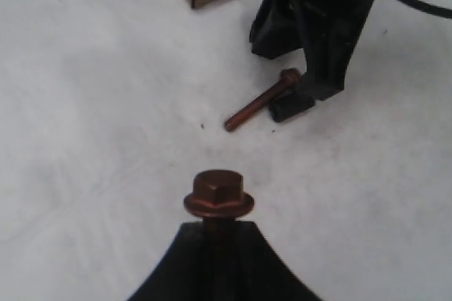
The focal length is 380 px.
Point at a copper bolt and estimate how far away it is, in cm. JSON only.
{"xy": [290, 77], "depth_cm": 30.6}
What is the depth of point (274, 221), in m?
0.283
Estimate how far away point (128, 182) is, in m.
0.278
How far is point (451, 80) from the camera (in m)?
0.334
